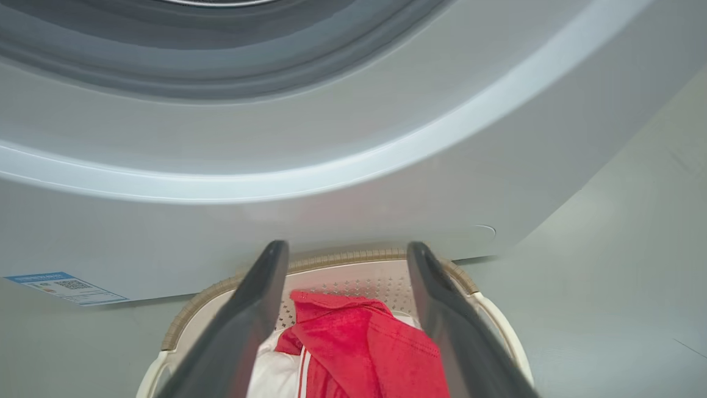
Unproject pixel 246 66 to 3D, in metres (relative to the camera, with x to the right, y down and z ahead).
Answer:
(-0.064, -0.079, 0.182)

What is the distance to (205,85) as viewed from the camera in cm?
18.4

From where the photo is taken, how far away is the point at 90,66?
166mm

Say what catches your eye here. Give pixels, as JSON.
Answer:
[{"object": "clothes", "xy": [358, 353]}]

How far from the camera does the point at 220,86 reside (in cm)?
18.6

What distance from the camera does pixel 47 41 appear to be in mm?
154

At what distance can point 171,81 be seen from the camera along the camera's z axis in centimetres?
18.0

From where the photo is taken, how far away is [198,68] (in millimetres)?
179

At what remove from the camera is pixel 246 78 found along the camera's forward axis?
7.37 inches

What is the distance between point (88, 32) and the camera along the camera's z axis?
155 mm
